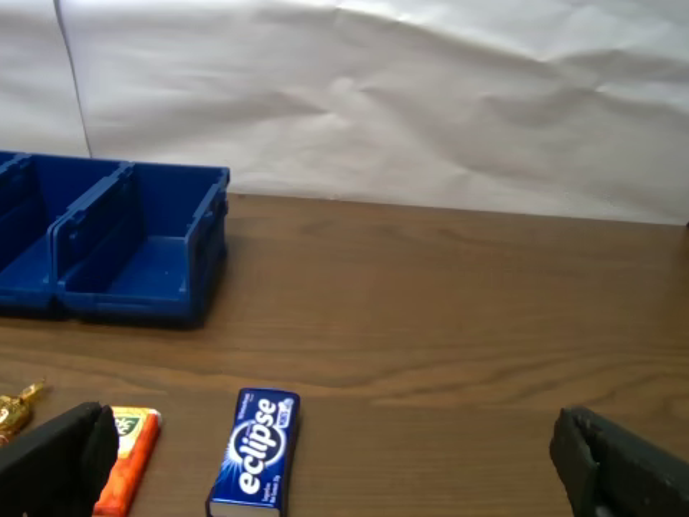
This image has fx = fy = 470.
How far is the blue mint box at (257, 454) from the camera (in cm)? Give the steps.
Actual size: about 3.5 cm
Edge pixels: (226, 450), (290, 459)
Size in pixels = sqrt((290 - 226)^2 + (459 - 450)^2) = 65 px
Depth = focal length * actual size / size in pixels = 470 * 3.5 / 65 = 25.3 cm
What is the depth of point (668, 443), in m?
0.31
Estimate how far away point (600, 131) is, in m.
0.57
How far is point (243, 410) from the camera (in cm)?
27.7
